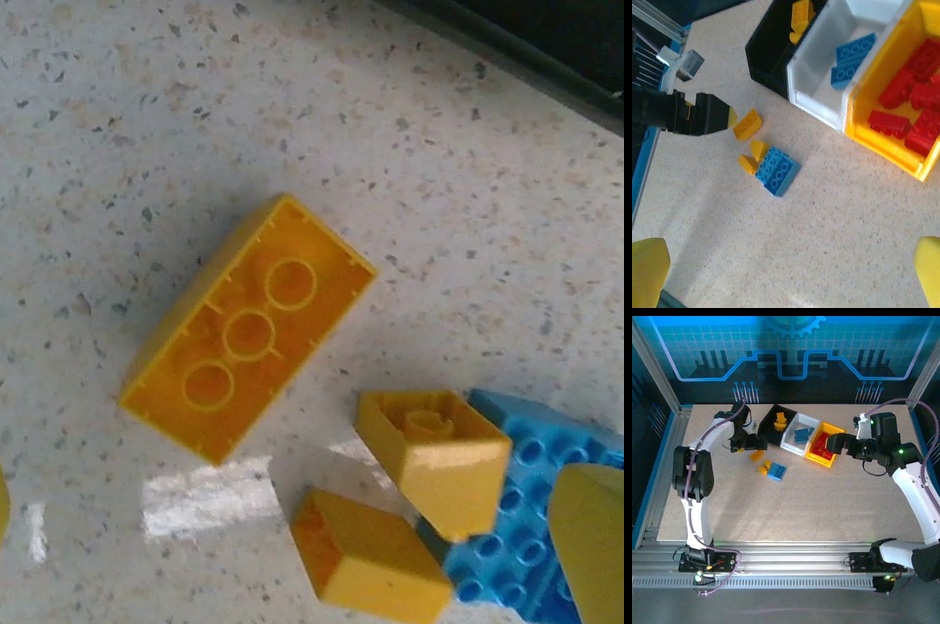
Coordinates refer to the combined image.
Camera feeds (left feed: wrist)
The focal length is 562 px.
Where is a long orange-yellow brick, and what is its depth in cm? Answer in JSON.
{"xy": [248, 327], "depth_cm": 13.7}
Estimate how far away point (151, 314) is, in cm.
15.0
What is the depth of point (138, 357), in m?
0.146
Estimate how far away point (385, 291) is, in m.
0.164
